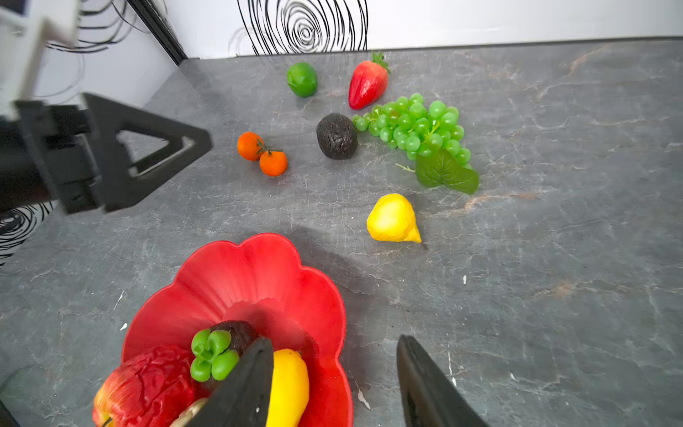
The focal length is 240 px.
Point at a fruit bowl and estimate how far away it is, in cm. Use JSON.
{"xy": [250, 282], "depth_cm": 29.7}
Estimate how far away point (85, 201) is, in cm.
15.8
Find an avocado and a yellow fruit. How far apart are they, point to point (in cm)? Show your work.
Avocado: at (338, 141), depth: about 32.6 cm
Yellow fruit: at (392, 226), depth: about 25.1 cm
Offset across the image: about 11.8 cm
Depth offset = 32.6 - 25.1 = 7.5 cm
Distance = sqrt(offset across the image^2 + depth offset^2) = sqrt(11.8^2 + 7.5^2) = 14.0 cm
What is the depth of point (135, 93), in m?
0.65
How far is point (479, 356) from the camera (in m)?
0.22
